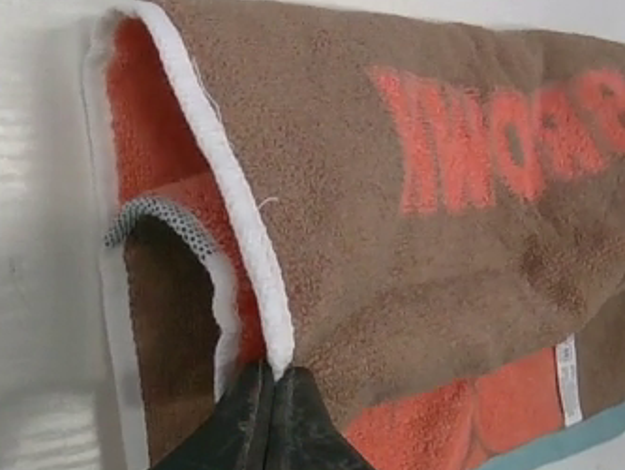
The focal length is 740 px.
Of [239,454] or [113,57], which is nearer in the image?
[239,454]

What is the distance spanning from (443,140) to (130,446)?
11.7 centimetres

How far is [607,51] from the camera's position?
26.9cm

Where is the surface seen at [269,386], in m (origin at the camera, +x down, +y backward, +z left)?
(0.026, -0.124, 0.007)

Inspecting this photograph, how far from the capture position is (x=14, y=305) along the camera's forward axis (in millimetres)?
162

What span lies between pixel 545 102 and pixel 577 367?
0.113 metres

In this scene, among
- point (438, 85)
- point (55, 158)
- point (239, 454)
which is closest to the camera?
point (239, 454)

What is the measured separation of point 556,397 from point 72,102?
212 millimetres

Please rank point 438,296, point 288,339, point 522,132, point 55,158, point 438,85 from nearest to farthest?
point 288,339 < point 55,158 < point 438,296 < point 438,85 < point 522,132

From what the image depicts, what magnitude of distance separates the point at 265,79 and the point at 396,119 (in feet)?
0.134

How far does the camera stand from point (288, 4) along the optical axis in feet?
0.634

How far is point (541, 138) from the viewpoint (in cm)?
24.0

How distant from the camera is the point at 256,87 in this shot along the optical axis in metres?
0.169

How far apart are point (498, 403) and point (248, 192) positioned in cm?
14.9

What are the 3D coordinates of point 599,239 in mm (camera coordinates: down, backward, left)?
(2, -230, -90)

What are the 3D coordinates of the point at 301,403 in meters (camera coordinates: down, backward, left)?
(0.026, -0.113, 0.002)

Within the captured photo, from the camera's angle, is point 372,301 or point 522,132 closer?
point 372,301

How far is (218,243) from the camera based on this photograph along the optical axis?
153 mm

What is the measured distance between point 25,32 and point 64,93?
1.5 cm

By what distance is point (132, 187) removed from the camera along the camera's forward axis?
17.5 centimetres

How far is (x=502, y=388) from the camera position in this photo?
0.258 meters

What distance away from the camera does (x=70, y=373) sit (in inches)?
6.70

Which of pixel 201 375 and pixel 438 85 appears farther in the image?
pixel 438 85
